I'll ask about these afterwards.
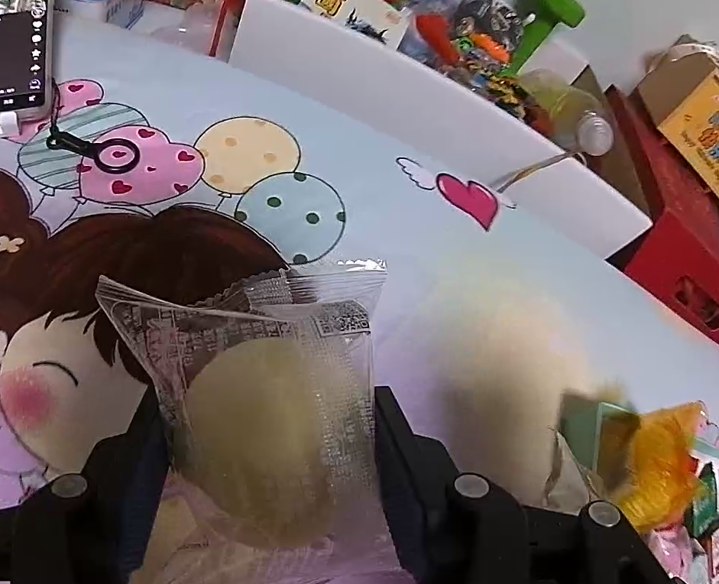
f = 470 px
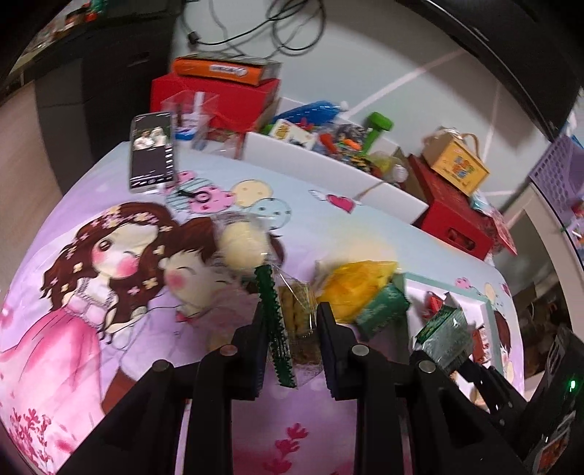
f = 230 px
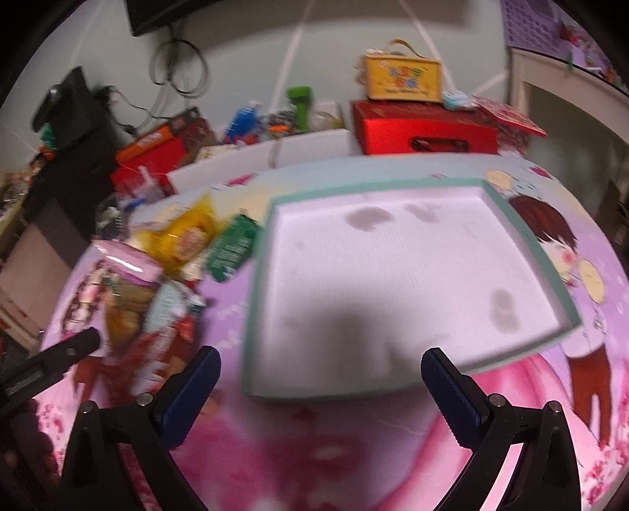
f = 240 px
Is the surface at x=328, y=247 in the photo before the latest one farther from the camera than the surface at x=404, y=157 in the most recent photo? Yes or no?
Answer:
No.
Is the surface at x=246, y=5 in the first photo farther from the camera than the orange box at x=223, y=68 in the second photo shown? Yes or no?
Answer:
No.
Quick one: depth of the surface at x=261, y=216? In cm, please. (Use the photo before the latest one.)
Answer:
31.3
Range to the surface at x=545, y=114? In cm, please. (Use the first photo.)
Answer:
48.7
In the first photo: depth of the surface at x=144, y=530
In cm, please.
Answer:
7.5
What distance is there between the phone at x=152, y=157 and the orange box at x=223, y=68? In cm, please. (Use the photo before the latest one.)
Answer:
29.2
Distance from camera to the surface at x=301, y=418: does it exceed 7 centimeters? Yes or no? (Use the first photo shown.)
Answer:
Yes.
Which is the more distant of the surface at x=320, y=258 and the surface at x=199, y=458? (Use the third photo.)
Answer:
surface at x=320, y=258
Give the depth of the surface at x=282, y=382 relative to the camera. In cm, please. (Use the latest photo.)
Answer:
17.6
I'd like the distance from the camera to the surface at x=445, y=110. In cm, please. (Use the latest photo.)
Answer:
45.1
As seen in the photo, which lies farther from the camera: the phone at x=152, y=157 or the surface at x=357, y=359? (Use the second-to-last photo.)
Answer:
phone at x=152, y=157
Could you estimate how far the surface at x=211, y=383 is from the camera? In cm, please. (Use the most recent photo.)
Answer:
9.0
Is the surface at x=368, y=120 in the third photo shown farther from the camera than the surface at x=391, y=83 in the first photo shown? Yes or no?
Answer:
Yes.
